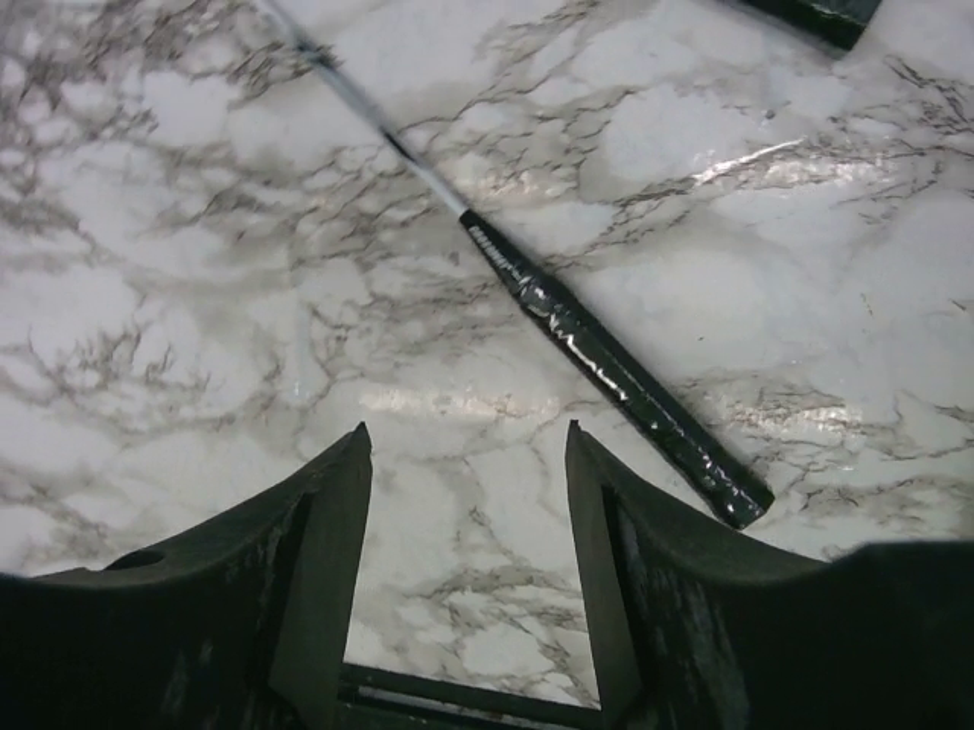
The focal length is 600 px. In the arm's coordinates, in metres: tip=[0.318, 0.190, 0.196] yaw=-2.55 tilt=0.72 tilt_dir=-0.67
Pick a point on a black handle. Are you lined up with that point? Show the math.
Black handle: pixel (611, 365)
Where the gripper would land if lowered vertically: (559, 348)
Offset right in the image ~ 0.025 m
Offset up in the image ~ -0.008 m
Image right, in the arm's axes = (cos(yaw), sin(yaw)) = (cos(-2.55), sin(-2.55)) = (-0.830, -0.558)
Image up, in the arm's axes = (-sin(yaw), cos(yaw)) = (0.558, -0.830)
Move = offset right * image right + offset up * image up = 0.025 * (-0.830, -0.558) + (-0.008) * (0.558, -0.830) = (-0.025, -0.007) m
Target = tip + move = (0.318, 0.190) + (-0.025, -0.007) = (0.293, 0.183) m
Length of the move = sqrt((-0.025)**2 + (-0.007)**2) = 0.026 m
Lined up (within 0.02 m)? 0.026 >= 0.02, so no
